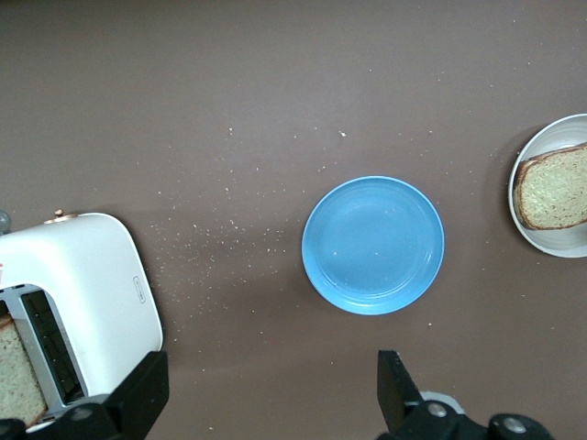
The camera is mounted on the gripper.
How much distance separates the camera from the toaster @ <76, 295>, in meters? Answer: approximately 0.361 meters
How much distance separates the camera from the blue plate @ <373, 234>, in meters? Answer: approximately 0.508 meters
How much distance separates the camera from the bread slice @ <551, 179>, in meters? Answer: approximately 0.496 meters
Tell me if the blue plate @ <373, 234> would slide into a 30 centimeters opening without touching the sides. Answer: yep
